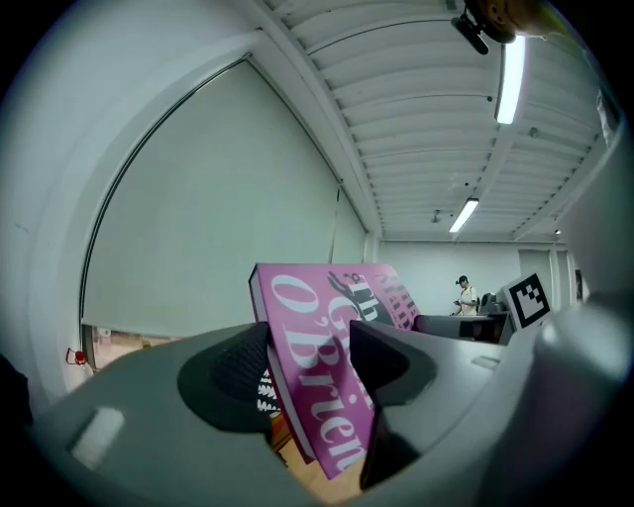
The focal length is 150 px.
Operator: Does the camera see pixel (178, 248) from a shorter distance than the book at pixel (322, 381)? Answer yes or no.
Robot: no
